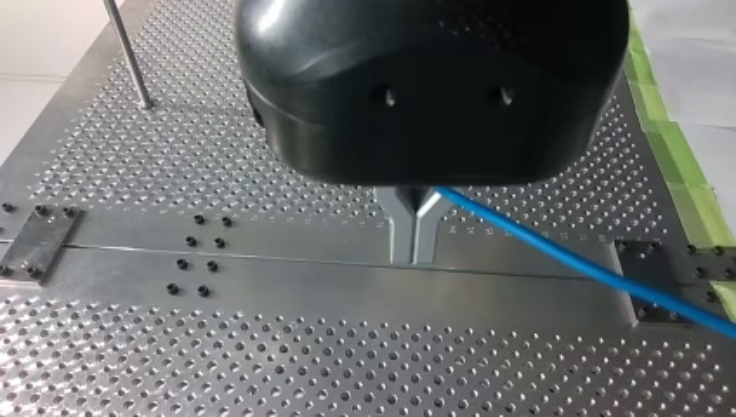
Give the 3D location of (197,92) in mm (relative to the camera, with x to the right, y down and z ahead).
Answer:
(-242, -181, 724)

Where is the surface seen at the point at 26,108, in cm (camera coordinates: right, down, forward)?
(-114.6, -38.4, 174.3)

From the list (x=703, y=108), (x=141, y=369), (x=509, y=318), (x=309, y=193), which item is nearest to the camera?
(x=141, y=369)

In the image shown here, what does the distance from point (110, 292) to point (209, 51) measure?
427 mm

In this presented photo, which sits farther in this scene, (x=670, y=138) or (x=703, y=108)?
(x=703, y=108)

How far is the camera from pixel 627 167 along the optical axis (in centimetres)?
64.3

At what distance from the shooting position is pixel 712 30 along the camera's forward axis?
0.862 meters

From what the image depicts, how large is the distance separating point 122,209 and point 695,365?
0.596 meters

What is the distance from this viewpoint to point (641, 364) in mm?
477

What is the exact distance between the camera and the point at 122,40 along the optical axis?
62.9 cm

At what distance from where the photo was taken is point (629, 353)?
483 millimetres

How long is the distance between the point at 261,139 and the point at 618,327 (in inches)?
17.96

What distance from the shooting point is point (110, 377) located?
45.8 centimetres

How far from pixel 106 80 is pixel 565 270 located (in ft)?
2.133

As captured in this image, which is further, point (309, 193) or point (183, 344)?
point (309, 193)

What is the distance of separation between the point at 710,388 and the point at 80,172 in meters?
0.688

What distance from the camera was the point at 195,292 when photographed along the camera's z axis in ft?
1.694

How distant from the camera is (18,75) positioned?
6.006ft

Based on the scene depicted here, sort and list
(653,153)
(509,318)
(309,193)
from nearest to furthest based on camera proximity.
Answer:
(509,318) < (309,193) < (653,153)

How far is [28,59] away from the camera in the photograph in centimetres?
178.2

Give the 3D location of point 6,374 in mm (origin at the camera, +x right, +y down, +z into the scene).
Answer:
(-320, 130, 458)

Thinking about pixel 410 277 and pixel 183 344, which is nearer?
pixel 183 344

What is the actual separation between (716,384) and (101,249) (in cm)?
60.0
